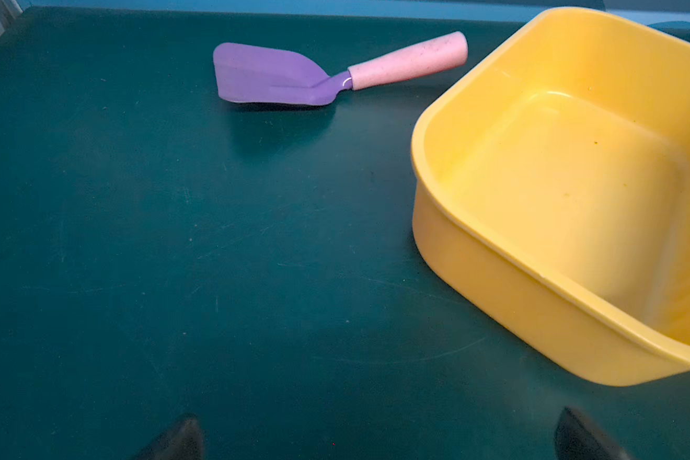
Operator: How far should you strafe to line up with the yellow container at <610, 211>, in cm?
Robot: About 15.3 cm to the right.
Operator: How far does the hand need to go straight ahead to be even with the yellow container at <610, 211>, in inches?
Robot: About 5.6 in, forward only.
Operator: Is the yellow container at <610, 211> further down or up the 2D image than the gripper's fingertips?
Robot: The yellow container at <610, 211> is further up in the 2D image.
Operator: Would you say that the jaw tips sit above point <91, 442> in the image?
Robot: Yes.
